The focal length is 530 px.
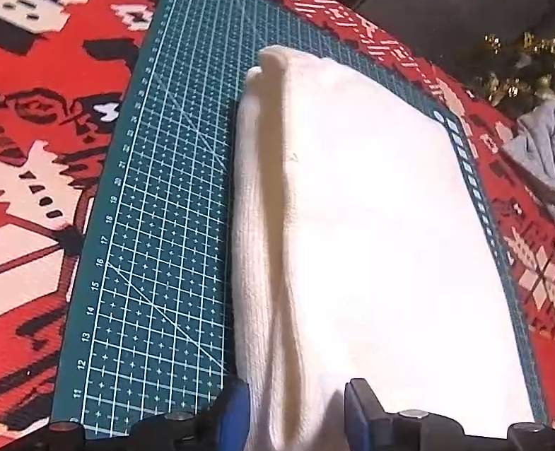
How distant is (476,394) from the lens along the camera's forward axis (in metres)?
0.184

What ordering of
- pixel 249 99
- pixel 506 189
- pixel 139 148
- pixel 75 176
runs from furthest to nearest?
pixel 506 189 → pixel 249 99 → pixel 139 148 → pixel 75 176

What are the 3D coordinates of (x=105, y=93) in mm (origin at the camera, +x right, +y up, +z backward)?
(-83, 65, -240)

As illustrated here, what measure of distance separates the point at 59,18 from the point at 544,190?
483mm

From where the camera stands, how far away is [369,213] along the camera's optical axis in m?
0.211

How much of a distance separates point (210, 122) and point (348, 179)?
9.1 centimetres

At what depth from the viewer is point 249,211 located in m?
0.210

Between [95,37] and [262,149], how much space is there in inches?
4.73

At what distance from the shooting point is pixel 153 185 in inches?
8.78

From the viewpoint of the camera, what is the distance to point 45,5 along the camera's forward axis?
0.249m

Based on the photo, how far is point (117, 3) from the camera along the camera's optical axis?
0.935ft

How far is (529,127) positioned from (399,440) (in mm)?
560

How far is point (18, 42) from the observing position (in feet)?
0.737

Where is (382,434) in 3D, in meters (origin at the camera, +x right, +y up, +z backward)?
(0.022, -0.044, -0.103)

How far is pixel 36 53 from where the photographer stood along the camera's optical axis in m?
0.228

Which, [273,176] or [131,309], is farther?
[273,176]

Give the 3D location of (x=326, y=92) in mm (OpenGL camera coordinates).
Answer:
(22, 62, -237)

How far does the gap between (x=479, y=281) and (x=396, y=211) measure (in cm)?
5.6

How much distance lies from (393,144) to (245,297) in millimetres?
112

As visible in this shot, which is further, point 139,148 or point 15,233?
point 139,148

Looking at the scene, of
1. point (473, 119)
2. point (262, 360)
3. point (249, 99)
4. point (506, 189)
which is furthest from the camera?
point (473, 119)

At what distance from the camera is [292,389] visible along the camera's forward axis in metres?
0.156

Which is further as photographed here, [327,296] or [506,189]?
[506,189]
